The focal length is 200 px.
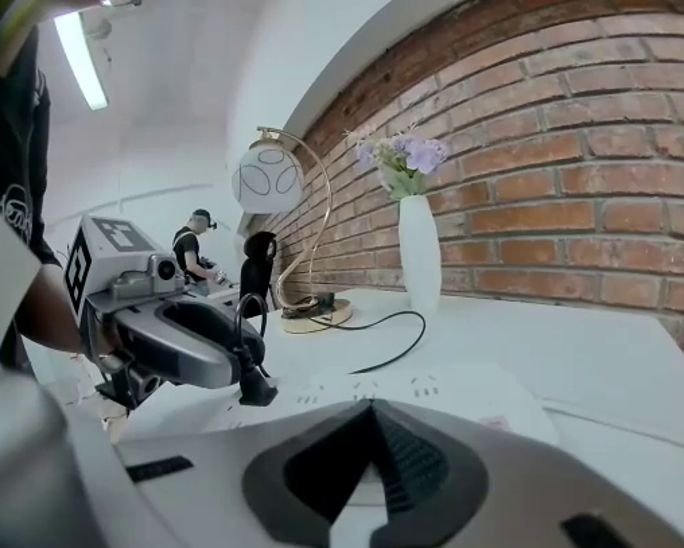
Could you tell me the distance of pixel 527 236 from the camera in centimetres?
27.7

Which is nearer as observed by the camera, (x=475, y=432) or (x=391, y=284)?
(x=475, y=432)

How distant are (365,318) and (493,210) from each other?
1.093 ft

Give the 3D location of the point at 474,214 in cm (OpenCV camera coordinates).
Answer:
(26.5, -12.9, 35.9)

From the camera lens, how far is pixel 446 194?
405 millimetres

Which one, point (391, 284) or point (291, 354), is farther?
point (391, 284)

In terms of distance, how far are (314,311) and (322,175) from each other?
0.65m

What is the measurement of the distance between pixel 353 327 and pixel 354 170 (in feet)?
1.77

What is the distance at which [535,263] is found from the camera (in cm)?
26.9

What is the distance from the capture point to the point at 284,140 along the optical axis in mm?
854

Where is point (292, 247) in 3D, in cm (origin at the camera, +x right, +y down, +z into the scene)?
(-30.5, -16.9, 126.9)

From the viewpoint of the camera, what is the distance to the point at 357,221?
0.69 metres

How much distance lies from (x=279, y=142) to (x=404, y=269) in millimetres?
335

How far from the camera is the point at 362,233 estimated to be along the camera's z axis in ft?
2.22

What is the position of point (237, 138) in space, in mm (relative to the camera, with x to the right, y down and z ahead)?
(-983, -1268, 1675)

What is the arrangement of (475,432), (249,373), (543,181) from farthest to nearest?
(543,181) → (249,373) → (475,432)

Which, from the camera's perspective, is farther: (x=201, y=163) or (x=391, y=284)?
(x=201, y=163)

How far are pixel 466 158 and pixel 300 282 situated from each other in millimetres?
1083

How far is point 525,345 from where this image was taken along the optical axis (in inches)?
6.80

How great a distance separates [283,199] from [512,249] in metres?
0.43

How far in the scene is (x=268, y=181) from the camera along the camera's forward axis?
324mm

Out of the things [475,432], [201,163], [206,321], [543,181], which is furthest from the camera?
[201,163]

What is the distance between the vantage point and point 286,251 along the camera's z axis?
1398 mm
